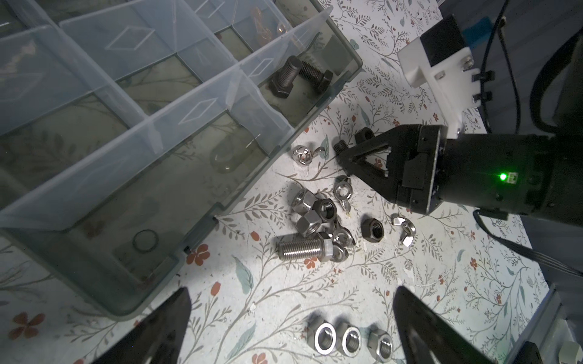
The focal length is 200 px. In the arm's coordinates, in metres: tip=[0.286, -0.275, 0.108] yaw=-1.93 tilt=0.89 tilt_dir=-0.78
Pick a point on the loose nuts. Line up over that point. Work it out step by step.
Loose nuts: pixel (315, 214)
Spot straight below the gripper: (242, 278)
Error right in the picture ≈ 0.059 m
Error up in the picture ≈ 0.051 m
Picture right, in the arm's axes = (cos(yaw), sin(yaw)) = (cos(-1.93), sin(-1.93)) = (-0.352, -0.936)
Picture up, in the arm's axes = (-sin(yaw), cos(yaw)) = (0.936, -0.352)
Move = error right × picture right + error up × picture up = 0.059 × (-0.352, -0.936) + 0.051 × (0.936, -0.352) = (0.027, -0.073) m
Target = tip + move = (0.286, -0.275) + (0.027, -0.073) = (0.313, -0.348) m
Length of the move = √(0.027² + (-0.073)²) = 0.078 m
Lined up already (within 0.02 m)? 0.078 ≥ 0.02, so no
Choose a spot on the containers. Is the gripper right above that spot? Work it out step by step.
Containers: pixel (176, 116)
Spot straight below the gripper: (242, 278)
Error right in the picture ≈ -0.063 m
Error up in the picture ≈ 0.098 m
Picture right, in the arm's axes = (cos(yaw), sin(yaw)) = (cos(-1.93), sin(-1.93)) = (-0.352, -0.936)
Picture up, in the arm's axes = (-sin(yaw), cos(yaw)) = (0.936, -0.352)
Move = error right × picture right + error up × picture up = -0.063 × (-0.352, -0.936) + 0.098 × (0.936, -0.352) = (0.114, 0.024) m
Target = tip + move = (0.286, -0.275) + (0.114, 0.024) = (0.400, -0.251) m
Length of the move = √(0.114² + 0.024²) = 0.116 m
Lined up (within 0.02 m)? 0.116 ≥ 0.02, so no
